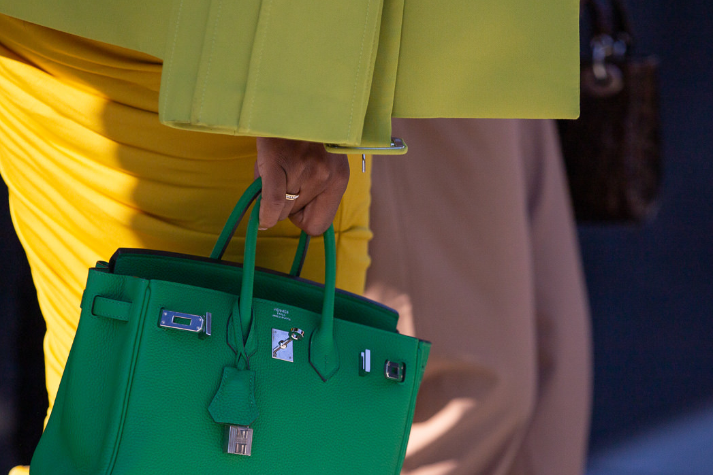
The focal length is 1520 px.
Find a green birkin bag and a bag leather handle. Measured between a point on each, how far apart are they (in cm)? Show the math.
Green birkin bag: at (233, 403), depth ≈ 101.2 cm
Bag leather handle: at (325, 323), depth ≈ 104.0 cm
Gap across the image ≈ 8.2 cm
Depth gap = 104.0 - 101.2 = 2.8 cm
Distance = √(gap across the image² + depth gap²) = √(8.2² + 2.8²) = 8.7 cm
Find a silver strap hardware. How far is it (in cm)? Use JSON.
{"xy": [185, 322], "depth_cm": 100.8}
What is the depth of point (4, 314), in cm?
143.0
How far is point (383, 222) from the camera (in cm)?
134.4
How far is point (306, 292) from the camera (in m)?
1.08
